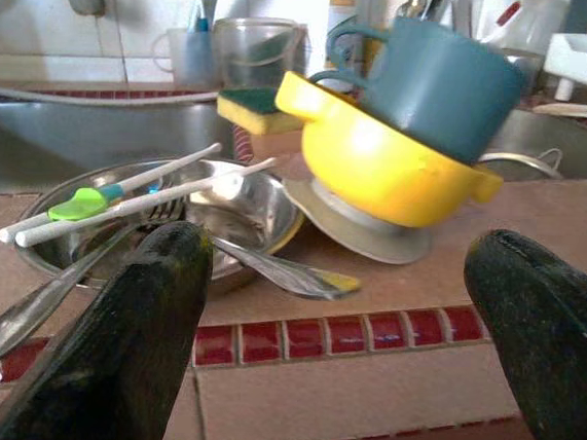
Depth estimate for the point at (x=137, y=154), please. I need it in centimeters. about 60.0 centimeters
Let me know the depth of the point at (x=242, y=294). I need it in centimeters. about 20.8 centimeters
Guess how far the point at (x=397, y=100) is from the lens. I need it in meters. about 0.209 meters
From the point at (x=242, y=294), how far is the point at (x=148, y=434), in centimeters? about 13.7 centimeters
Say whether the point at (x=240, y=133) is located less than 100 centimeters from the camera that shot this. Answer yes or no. yes
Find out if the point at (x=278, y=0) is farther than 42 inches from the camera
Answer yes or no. no
